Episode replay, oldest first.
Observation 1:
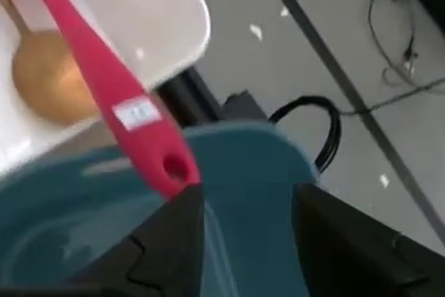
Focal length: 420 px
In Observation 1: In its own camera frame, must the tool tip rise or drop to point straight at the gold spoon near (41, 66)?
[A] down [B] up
[B] up
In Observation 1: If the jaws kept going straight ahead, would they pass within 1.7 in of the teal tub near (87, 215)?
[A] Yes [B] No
[B] No
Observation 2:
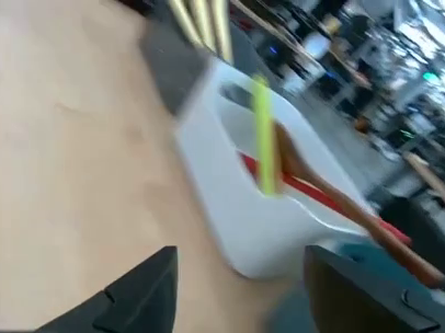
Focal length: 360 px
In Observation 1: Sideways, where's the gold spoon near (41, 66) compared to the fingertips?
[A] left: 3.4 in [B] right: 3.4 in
[A] left: 3.4 in
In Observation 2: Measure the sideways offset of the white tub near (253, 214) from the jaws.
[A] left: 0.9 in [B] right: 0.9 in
[B] right: 0.9 in
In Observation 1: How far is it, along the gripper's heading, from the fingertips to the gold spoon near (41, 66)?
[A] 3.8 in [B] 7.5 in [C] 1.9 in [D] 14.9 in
[A] 3.8 in
